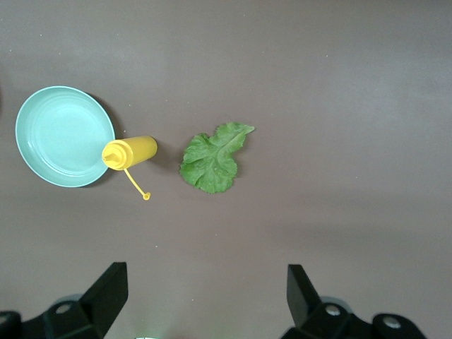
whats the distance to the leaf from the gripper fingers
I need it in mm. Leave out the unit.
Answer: 390
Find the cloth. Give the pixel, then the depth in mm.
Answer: Can't see any cloth.
